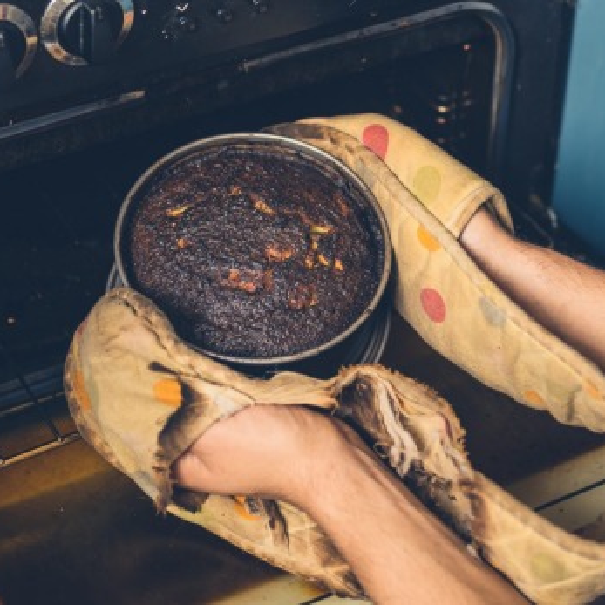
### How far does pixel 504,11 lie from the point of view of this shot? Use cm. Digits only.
154.0

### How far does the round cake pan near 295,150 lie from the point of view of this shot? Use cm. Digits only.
149.4

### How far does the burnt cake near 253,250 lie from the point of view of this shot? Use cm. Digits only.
144.0

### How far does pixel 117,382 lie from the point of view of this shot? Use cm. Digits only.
138.3

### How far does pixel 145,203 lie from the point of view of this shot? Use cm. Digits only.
145.4

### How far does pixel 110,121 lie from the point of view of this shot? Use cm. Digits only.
144.3

